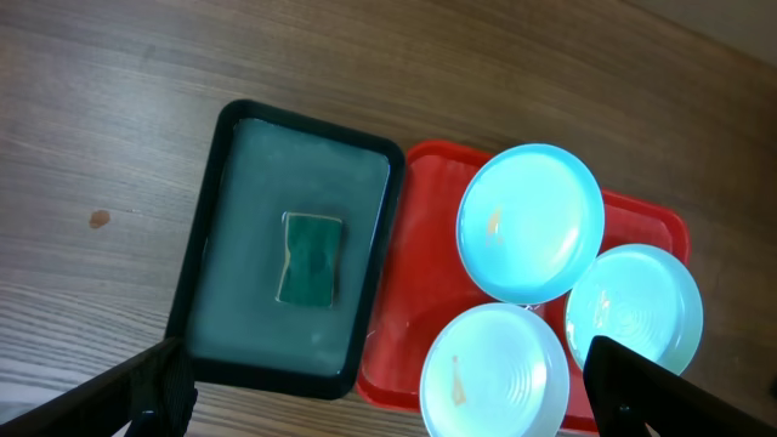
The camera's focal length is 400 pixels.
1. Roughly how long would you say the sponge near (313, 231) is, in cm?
approximately 9 cm
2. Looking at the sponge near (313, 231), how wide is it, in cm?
approximately 5 cm
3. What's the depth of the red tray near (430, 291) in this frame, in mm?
approximately 449 mm
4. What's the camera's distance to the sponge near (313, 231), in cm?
approximately 39 cm
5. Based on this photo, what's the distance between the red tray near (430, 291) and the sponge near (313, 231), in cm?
approximately 15 cm
